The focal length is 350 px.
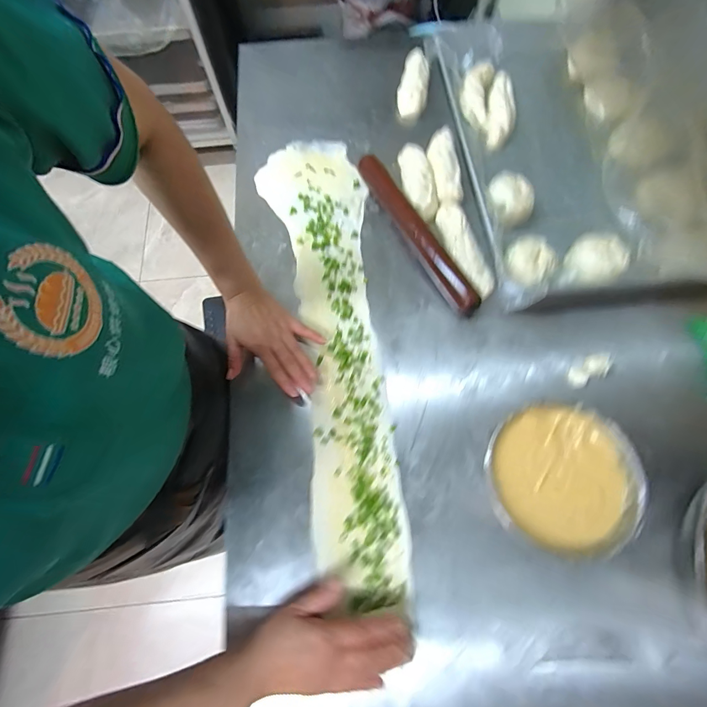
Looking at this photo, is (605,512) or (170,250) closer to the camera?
(605,512)

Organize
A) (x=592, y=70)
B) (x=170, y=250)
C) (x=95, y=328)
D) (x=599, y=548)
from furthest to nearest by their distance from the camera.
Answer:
(x=170, y=250) → (x=592, y=70) → (x=599, y=548) → (x=95, y=328)

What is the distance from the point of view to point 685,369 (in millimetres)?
595

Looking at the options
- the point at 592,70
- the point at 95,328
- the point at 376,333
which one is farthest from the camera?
the point at 592,70

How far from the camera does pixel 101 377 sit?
207 millimetres

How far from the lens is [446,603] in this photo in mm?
423

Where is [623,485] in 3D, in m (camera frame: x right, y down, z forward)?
(0.301, 0.147, 0.395)

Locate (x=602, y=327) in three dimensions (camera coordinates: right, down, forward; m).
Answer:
(0.479, -0.049, 0.679)

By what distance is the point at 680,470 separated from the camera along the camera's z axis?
566mm

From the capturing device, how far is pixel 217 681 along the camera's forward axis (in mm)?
328

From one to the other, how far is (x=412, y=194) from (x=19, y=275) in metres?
0.543

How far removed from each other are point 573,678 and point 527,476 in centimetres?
24.8

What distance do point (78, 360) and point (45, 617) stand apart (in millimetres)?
1491

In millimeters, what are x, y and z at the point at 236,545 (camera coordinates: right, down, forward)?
(-144, 236, 435)

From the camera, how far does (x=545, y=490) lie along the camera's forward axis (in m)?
0.402

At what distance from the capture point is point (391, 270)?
0.563 metres

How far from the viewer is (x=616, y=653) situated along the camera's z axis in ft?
1.389

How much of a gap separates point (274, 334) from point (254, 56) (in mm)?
703

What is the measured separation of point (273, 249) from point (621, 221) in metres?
0.550

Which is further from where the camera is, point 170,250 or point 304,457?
point 170,250

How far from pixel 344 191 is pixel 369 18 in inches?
64.22

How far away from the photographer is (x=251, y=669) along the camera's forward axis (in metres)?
0.339

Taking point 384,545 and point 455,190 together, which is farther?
point 455,190
